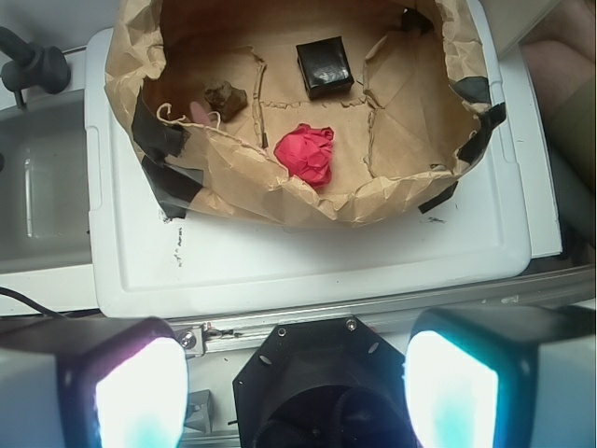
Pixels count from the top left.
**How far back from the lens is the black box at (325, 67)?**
26.9 centimetres

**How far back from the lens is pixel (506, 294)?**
27.0 centimetres

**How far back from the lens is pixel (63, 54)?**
31.0 centimetres

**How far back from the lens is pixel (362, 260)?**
27.5 centimetres

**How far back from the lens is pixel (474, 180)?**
27.6 centimetres

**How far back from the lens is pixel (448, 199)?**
27.6 centimetres

